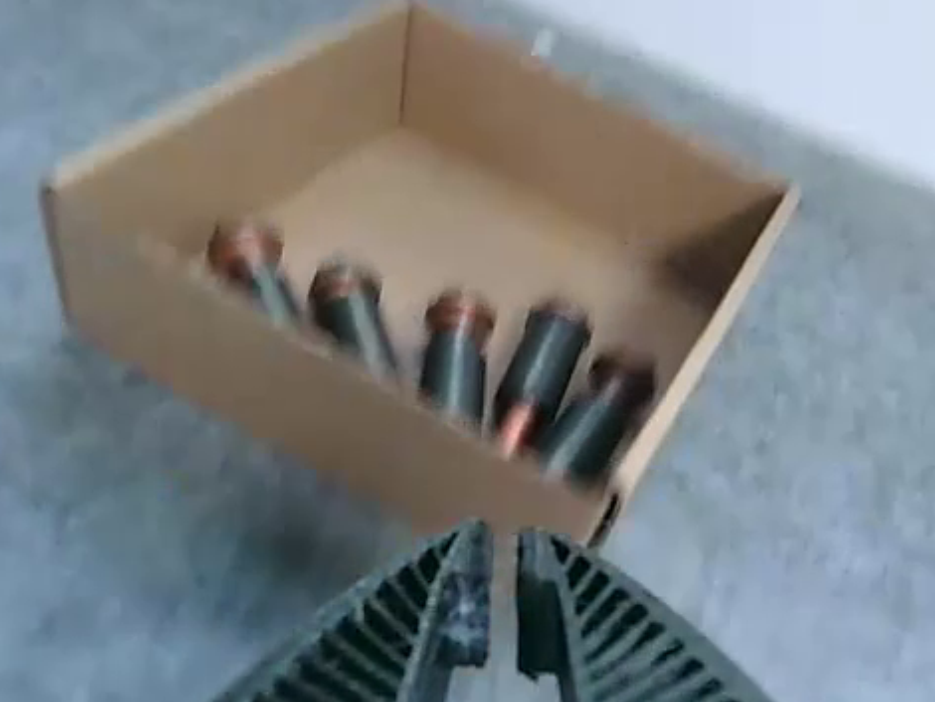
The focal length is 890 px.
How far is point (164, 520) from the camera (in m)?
0.21
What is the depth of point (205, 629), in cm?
19.4
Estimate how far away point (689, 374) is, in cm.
21.2
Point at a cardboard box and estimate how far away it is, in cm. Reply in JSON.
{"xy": [408, 146], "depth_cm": 33.3}
